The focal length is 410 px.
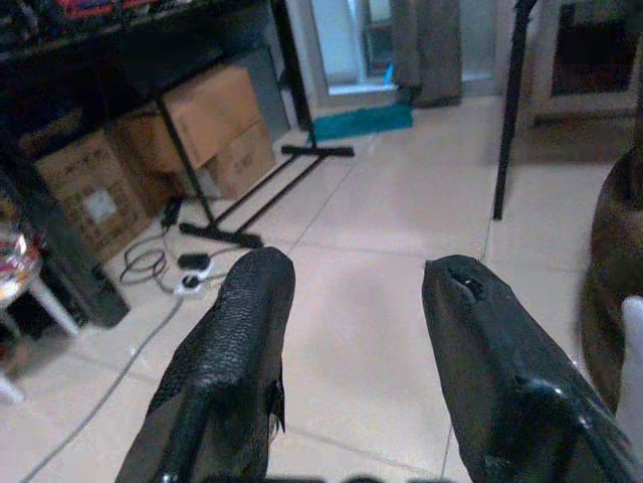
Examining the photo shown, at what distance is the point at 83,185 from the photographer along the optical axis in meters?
1.277

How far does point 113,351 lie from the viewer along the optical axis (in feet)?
3.370

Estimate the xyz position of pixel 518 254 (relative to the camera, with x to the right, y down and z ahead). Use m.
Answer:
(0.468, 0.032, 1.010)

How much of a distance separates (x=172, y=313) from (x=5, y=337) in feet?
1.588

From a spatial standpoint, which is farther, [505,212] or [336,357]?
[505,212]

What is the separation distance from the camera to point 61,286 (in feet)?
3.508

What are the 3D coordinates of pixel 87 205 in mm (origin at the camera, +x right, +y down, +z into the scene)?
(-764, -112, 1291)

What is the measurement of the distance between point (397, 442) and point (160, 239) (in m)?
1.031

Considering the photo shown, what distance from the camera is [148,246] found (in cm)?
138.5

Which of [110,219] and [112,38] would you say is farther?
[110,219]

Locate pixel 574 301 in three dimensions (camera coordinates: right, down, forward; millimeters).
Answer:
(522, 128, 873)

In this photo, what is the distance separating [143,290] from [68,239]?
270 mm

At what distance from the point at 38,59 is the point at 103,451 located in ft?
2.768

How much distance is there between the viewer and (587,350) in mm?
746

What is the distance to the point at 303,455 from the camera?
2.422ft

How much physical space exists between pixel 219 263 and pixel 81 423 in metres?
0.522

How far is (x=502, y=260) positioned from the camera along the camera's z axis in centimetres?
100.4

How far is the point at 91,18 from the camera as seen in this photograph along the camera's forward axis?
1.005m

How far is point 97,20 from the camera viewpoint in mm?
1008

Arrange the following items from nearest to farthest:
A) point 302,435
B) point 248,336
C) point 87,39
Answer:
point 248,336 → point 302,435 → point 87,39

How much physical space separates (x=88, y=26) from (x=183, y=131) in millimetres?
354

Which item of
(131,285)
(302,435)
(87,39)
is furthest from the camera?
(131,285)

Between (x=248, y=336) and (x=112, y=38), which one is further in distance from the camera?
(x=112, y=38)
